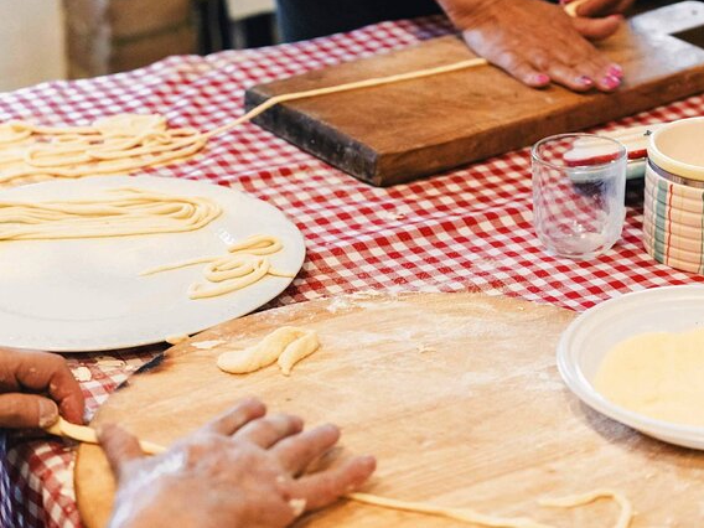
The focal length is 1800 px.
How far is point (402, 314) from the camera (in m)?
1.271
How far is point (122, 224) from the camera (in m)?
1.401
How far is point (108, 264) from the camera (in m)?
1.352
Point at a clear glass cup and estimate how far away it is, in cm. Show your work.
Location: (579, 193)
Opposite edges: (578, 133), (578, 259)
Apparent size = 259 - 133 = 126 px
True size ≈ 9.8 cm
Distance = focal length · true size / apparent size = 1800 · 9.8 / 126 = 140.0 cm
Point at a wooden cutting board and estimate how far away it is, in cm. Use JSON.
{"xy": [484, 98], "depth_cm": 159.9}
